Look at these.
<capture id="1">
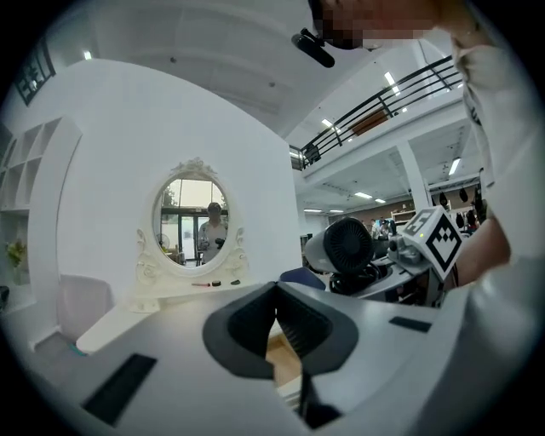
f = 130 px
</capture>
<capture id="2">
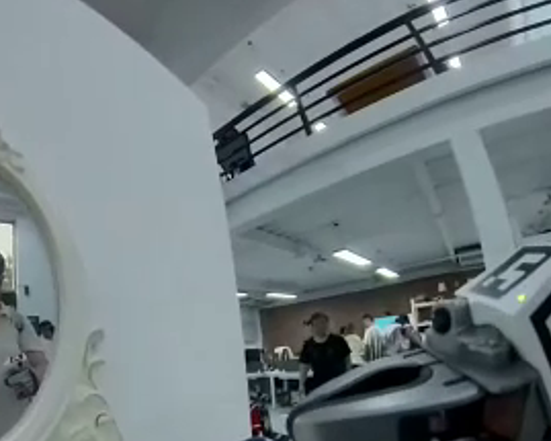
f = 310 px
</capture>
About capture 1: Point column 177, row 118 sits 61.8 cm from the camera.
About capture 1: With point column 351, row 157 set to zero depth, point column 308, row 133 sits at 122.1 cm.
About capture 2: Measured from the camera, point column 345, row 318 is 541.8 cm away.
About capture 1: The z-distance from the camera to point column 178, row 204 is 65.6 cm.
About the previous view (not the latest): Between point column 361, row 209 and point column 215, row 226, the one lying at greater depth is point column 361, row 209.
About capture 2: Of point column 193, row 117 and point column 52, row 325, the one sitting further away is point column 193, row 117.
